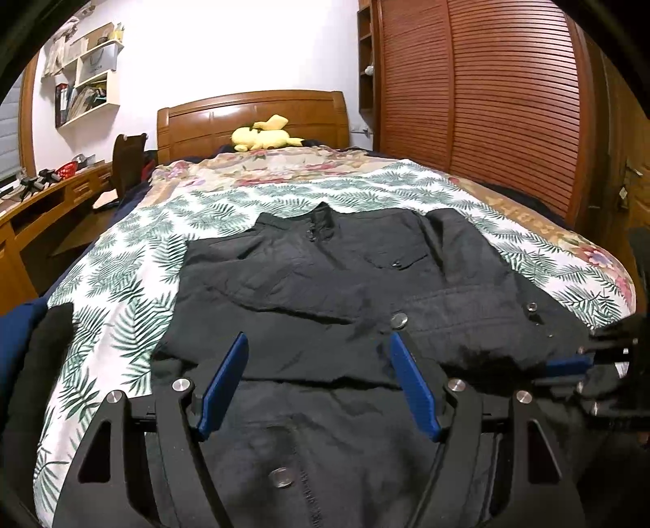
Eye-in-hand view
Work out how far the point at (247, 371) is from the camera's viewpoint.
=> 19.6 centimetres.
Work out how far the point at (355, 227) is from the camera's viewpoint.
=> 45.5 centimetres.
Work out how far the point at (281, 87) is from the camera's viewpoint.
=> 137.2 centimetres.
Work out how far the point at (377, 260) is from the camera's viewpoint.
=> 36.5 centimetres.
